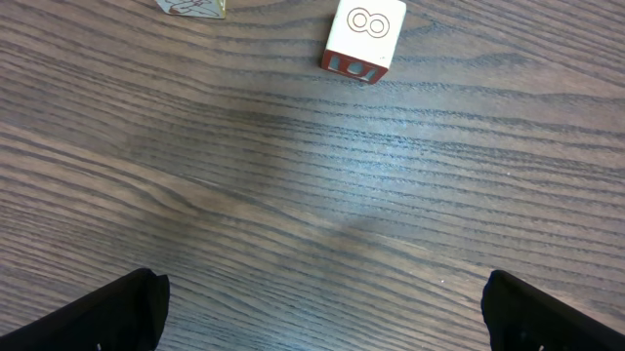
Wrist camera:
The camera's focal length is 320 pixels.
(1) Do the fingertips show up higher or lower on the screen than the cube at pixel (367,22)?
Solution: The fingertips are lower in the image.
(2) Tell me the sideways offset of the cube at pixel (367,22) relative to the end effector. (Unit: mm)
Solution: Close to 24 millimeters right.
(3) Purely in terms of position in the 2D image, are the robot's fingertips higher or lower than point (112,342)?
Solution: The robot's fingertips are higher in the 2D image.
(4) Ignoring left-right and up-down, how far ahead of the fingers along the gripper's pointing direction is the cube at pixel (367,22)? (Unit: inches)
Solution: Looks like 3.3 inches.
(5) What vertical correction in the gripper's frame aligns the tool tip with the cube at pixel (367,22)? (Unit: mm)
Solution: Shift 72 millimeters up.
